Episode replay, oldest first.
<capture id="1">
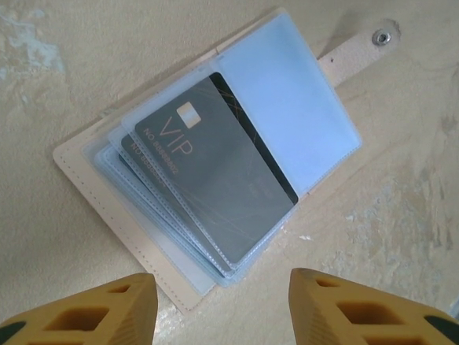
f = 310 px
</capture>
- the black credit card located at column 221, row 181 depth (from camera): 16.2cm
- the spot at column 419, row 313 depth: 6.5cm
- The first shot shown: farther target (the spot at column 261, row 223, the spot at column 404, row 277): the spot at column 404, row 277
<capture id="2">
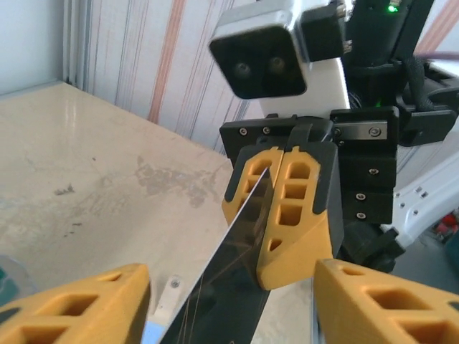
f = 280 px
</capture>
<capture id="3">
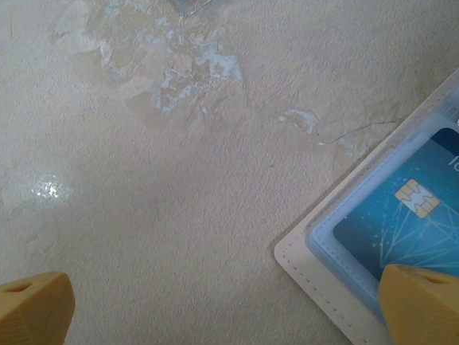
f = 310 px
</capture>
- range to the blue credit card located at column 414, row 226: 10.0cm
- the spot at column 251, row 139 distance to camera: 12.7cm
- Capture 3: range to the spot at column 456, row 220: 9.8cm
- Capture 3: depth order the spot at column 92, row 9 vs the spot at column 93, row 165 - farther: the spot at column 92, row 9
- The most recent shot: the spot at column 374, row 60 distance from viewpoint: 12.5cm
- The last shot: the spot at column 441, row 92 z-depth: 11.6cm
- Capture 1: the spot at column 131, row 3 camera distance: 15.4cm
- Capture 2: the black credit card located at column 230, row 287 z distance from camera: 9.9cm
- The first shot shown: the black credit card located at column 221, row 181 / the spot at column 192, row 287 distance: 5.8cm
